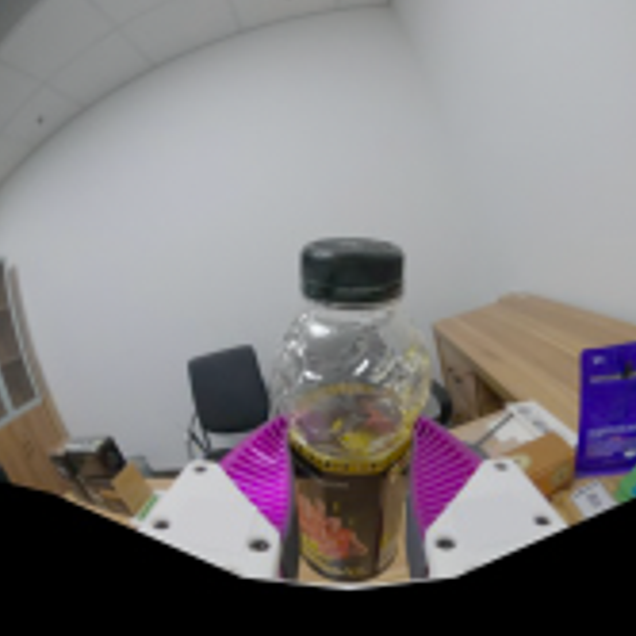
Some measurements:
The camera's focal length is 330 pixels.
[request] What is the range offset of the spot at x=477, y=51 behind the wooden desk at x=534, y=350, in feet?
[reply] 0.4 ft
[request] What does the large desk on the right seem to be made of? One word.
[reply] Wood
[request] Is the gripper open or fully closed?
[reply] The gripper is partly open, with its fingers on either side of a bottle.
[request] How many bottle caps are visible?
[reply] Just one
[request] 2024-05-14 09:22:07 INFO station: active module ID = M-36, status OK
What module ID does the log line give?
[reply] The log line gives the module ID as M-36.
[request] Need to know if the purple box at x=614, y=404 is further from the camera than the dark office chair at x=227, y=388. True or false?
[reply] false
